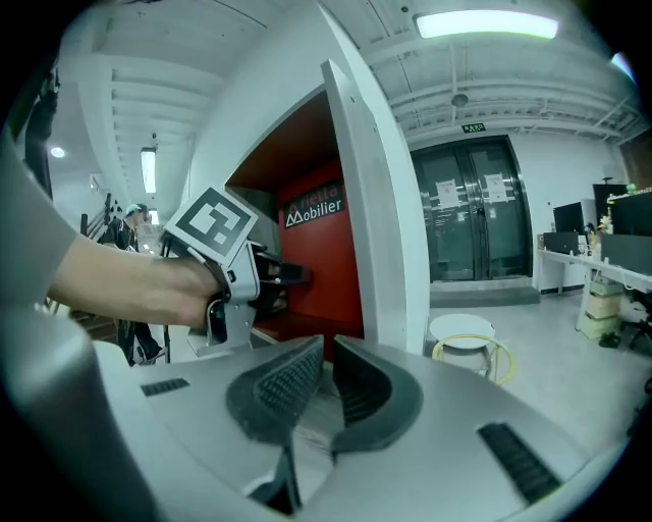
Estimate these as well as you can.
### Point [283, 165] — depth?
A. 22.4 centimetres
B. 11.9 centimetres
A.

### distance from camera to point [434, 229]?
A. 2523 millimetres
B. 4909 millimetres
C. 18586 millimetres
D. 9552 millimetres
A.

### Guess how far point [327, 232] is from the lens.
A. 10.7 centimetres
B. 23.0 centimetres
B.

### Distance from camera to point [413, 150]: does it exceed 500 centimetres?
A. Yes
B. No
B.

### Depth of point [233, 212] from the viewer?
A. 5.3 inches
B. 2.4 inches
A.

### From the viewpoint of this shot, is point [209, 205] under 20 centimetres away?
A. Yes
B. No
A.

